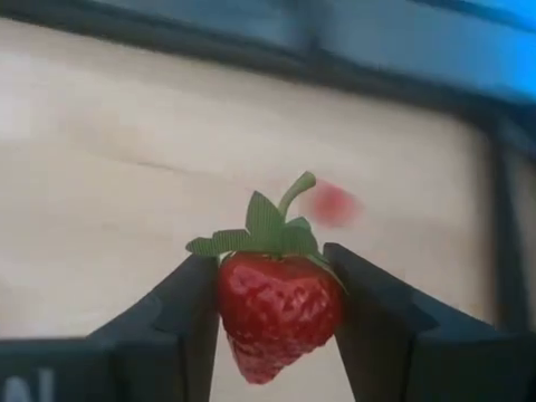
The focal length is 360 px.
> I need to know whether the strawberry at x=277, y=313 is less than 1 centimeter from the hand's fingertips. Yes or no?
No.
